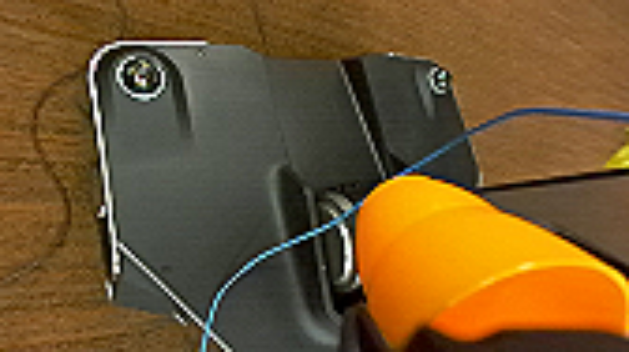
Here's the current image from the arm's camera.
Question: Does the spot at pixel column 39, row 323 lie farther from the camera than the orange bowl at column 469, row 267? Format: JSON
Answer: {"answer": true}

